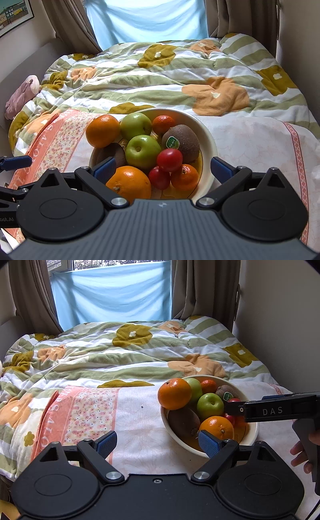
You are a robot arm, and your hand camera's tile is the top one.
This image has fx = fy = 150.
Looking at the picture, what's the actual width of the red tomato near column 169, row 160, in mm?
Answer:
33 mm
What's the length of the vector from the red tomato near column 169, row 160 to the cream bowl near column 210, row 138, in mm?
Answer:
73 mm
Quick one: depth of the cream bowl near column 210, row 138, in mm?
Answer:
211 mm
